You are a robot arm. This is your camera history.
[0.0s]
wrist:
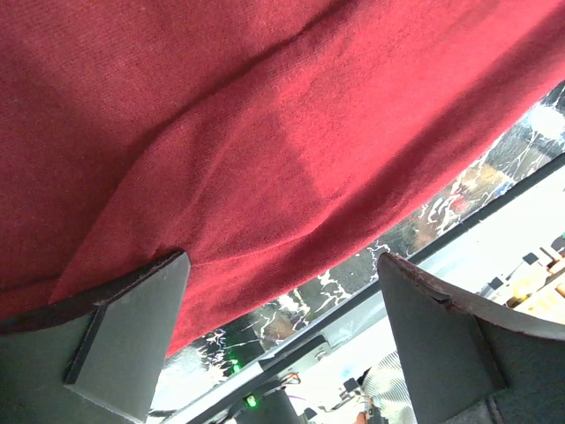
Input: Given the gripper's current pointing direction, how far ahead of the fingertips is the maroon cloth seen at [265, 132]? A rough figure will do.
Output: about 2 cm
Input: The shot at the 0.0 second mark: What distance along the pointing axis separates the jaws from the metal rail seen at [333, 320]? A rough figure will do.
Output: about 7 cm
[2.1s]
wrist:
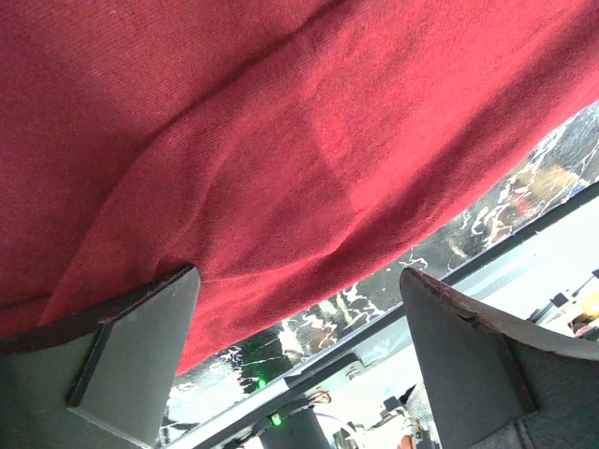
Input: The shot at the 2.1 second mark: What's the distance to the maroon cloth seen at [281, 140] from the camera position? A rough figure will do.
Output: about 12 cm
